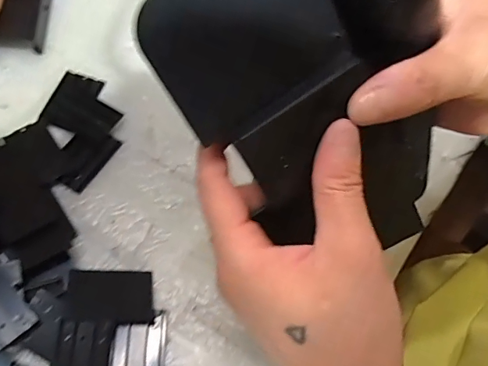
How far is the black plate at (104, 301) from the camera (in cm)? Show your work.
Endpoints: (63, 297), (153, 299)
True size ≈ 6.0 cm
Apparent size = √((153 − 63)² + (299 − 297)²) = 90 px
Focal length ≈ 450 px
Distance = focal length × true size / apparent size = 450 × 6.0 / 90 = 30.0 cm
